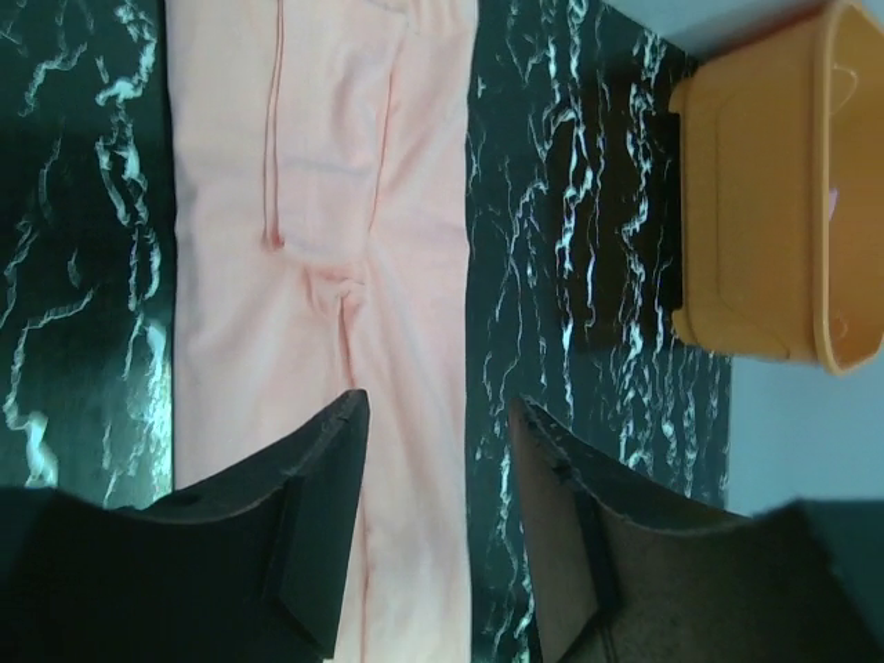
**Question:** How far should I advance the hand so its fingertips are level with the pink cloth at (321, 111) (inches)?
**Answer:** 10.0 in

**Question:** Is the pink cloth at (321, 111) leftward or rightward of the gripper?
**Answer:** left

